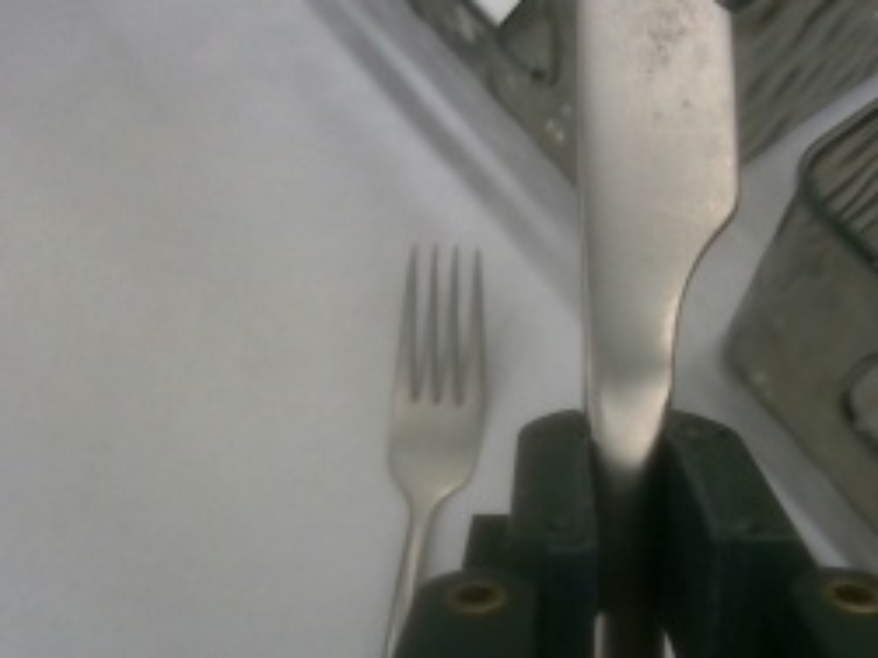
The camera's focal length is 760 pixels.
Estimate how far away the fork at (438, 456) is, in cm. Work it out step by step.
Actual size ≈ 2.2 cm
Endpoints: (388, 453), (472, 459)
Size in the image = √((472 - 388)² + (459 - 453)²) = 84 px
Depth = focal length × actual size / size in the image = 760 × 2.2 / 84 = 19.9 cm
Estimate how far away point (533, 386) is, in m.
0.205
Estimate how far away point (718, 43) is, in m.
0.094
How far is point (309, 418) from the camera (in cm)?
20.1
